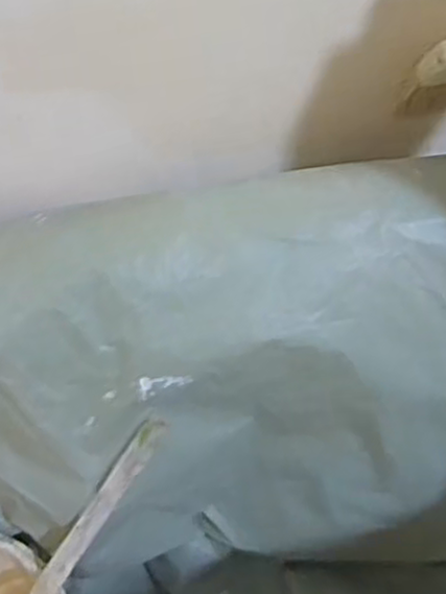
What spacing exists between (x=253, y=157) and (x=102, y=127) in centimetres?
9.2

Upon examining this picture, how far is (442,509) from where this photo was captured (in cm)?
54.5

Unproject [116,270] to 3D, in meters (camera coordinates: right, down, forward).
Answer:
(-0.055, -0.014, 0.392)

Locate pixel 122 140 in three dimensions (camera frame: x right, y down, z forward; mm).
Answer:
(-57, -89, 428)

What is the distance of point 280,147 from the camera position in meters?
0.457

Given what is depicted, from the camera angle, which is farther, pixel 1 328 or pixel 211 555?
pixel 211 555

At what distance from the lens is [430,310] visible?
16.51 inches

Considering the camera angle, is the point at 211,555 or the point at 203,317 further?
the point at 211,555

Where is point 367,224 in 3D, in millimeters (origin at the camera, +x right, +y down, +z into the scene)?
(71, -37, 402)

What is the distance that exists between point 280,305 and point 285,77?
12.7 centimetres

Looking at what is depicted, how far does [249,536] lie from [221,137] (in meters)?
0.288

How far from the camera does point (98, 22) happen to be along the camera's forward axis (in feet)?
1.230

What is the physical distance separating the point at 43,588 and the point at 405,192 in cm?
31.2

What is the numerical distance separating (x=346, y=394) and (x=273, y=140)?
0.150m

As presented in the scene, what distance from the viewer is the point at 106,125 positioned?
41.9cm

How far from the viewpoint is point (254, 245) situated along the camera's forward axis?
40.1cm

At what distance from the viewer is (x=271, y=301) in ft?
1.324

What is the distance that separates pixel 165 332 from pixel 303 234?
87mm

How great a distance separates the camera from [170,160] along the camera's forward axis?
445mm

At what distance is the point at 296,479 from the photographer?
0.529 m
